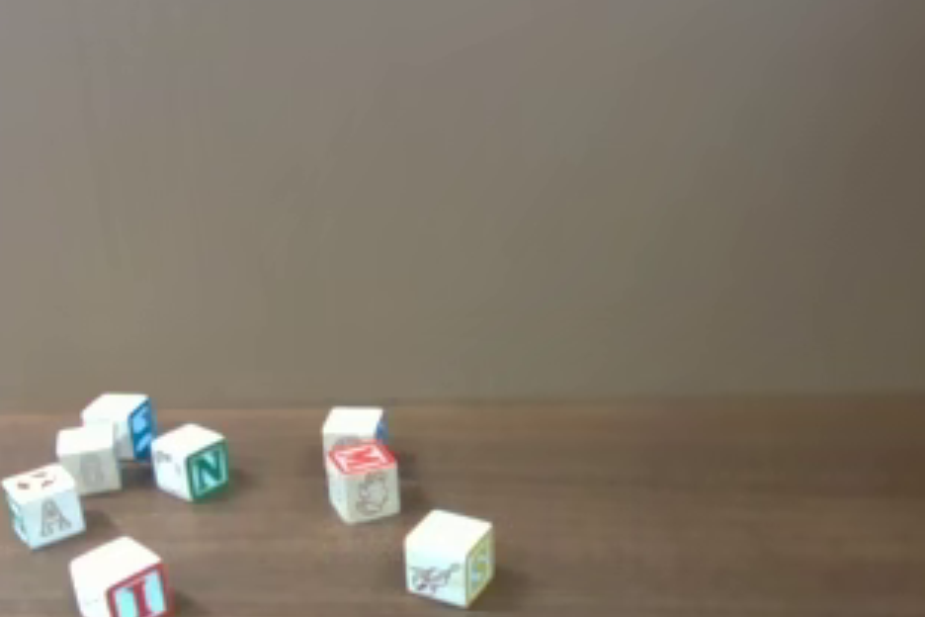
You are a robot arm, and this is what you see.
| the pale cube at pixel (455, 538) grip opening | 0.041 metres |
